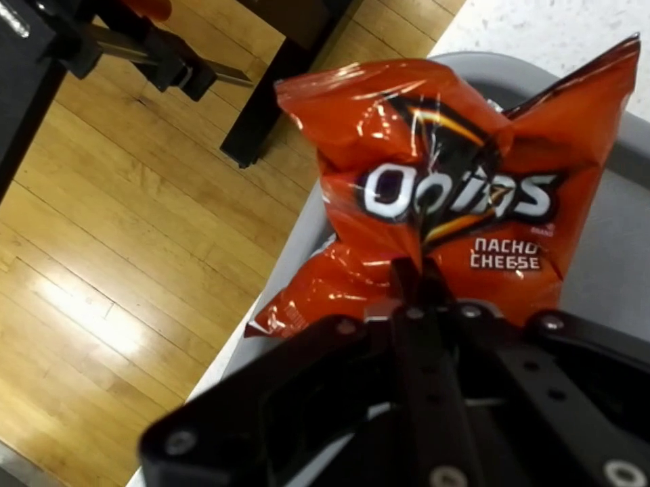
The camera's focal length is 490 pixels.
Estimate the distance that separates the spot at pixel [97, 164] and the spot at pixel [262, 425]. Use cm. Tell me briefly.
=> Around 123.1 centimetres.
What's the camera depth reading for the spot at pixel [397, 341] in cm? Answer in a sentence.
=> The camera is 10.7 centimetres from the spot at pixel [397, 341].
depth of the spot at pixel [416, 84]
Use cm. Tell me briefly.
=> Somewhere near 13.9 centimetres.
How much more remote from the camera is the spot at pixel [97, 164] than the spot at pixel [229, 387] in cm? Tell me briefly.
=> Close to 107.9 centimetres.
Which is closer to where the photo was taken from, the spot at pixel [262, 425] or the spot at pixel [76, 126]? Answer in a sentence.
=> The spot at pixel [262, 425] is nearer.
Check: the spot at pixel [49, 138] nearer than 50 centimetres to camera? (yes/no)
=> No.
